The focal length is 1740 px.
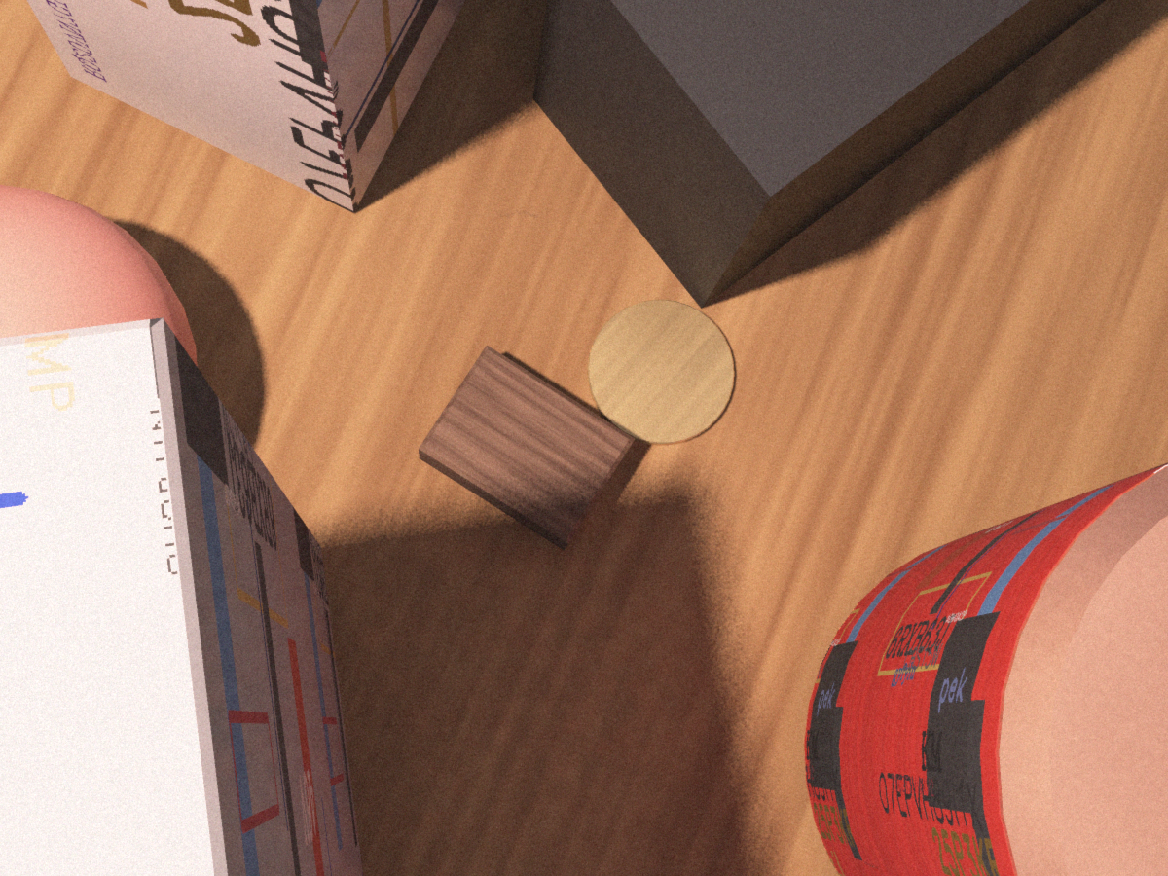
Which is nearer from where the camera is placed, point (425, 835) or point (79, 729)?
point (79, 729)

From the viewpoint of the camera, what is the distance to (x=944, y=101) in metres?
0.280

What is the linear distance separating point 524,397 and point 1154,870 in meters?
0.133

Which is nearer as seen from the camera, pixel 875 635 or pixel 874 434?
pixel 875 635

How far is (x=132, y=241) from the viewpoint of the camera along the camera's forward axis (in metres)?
0.259

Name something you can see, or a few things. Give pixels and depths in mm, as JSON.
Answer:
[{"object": "coin", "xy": [660, 372], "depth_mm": 295}]

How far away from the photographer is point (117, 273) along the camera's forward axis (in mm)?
247

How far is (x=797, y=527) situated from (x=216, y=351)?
102 mm

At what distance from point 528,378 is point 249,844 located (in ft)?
0.508

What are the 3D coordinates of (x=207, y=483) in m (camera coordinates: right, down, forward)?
(-0.030, 0.004, 0.139)

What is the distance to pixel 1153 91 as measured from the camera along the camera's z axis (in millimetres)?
313

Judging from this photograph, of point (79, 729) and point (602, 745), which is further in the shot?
point (602, 745)

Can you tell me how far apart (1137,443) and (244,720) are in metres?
0.203

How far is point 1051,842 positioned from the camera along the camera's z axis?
0.180 meters

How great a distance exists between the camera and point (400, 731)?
284mm

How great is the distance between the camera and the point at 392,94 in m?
0.281

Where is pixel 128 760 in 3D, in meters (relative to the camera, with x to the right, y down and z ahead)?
(-0.031, 0.022, 0.120)

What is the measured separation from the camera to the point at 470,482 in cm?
28.1
